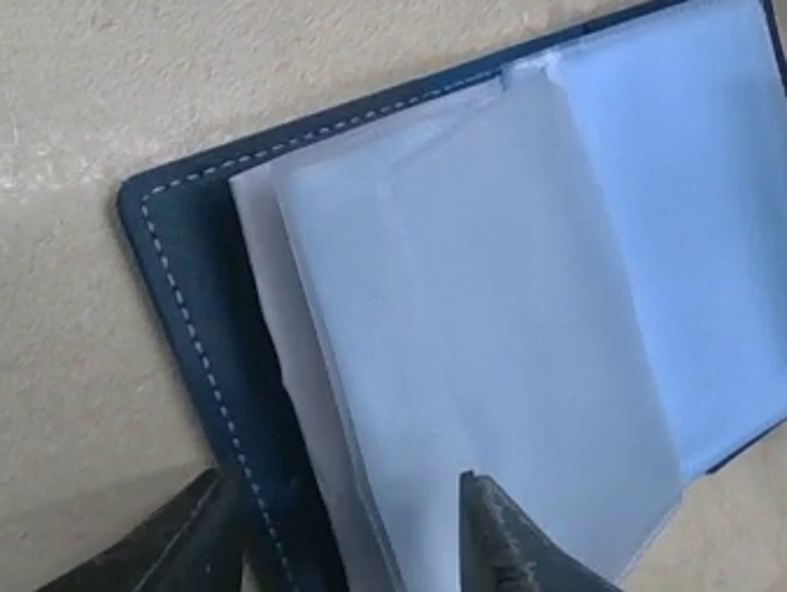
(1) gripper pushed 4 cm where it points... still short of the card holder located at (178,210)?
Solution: no
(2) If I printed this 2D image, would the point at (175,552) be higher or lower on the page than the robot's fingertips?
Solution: lower
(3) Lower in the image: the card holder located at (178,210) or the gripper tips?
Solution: the gripper tips
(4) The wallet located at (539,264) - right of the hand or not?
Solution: yes
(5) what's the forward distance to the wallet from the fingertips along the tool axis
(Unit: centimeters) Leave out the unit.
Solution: 4.4
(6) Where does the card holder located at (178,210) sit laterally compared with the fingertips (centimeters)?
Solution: left: 2.6
